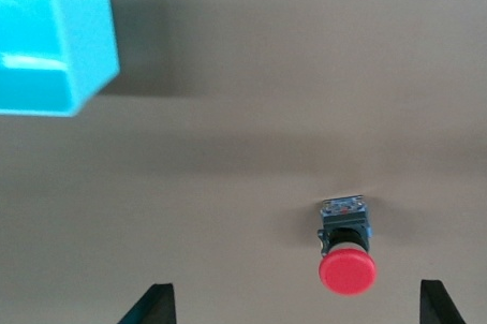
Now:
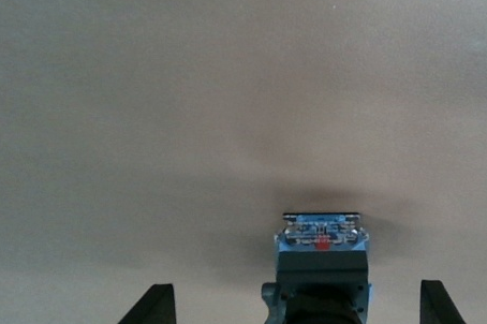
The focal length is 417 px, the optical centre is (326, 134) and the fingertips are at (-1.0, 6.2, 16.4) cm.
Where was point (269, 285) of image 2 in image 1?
[320, 230]
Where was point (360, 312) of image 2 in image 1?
[365, 240]
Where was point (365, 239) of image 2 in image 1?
[364, 206]
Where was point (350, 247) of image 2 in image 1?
[357, 210]
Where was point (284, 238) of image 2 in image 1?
[325, 211]
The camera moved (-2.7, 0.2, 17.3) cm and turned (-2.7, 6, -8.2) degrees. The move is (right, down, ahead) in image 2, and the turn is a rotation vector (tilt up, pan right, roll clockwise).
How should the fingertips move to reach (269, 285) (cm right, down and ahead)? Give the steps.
Match in image 1: (320, 230)
Lens distortion: small
Corrected for the turn = (320, 230) rotated by (2.7, -6, 8.2) degrees = (264, 205)
Disparity in y = 205 - 285 = -80 px
Pixels from centre = 205 - 134 = 71 px
Depth = (focal length * move down - pixels from centre * move ahead) / disparity = (417 * 0.2 - 71 * 17.3) / (-80) = (83.4 - 1228.3) / (-80) = -1144.9 / (-80) = 14.3 cm
Right of the camera = (x - centre x) * depth / focal length = (269 - 326) * 14.3 / 417 = -2.0 cm
Down from the camera = (y - centre y) * depth / focal length = (285 - 134) * 14.3 / 417 = 5.2 cm
From the fingertips = (right, down, depth) - fingertips = (-2.0, 5.2, 14.3) - (-1.0, 6.2, 16.4) = (-1.0, -1.0, -2.1) cm
Between the fingers? maybe
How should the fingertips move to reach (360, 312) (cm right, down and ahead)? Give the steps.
Match in image 1: (365, 240)
Lens distortion: small
Corrected for the turn = (365, 240) rotated by (2.7, -6, 8.2) degrees = (307, 220)
Disparity in y = 220 - 312 = -92 px
Pixels from centre = 220 - 134 = 86 px
Depth = (focal length * move down - pixels from centre * move ahead) / disparity = (417 * 0.2 - 86 * 17.3) / (-92) = (83.4 - 1487.8) / (-92) = -1404.4 / (-92) = 15.3 cm
Right of the camera = (x - centre x) * depth / focal length = (360 - 326) * 15.3 / 417 = 1.2 cm
Down from the camera = (y - centre y) * depth / focal length = (312 - 134) * 15.3 / 417 = 6.5 cm
From the fingertips = (right, down, depth) - fingertips = (1.2, 6.5, 15.3) - (-1.0, 6.2, 16.4) = (2.2, 0.3, -1.1) cm
Between the fingers? maybe
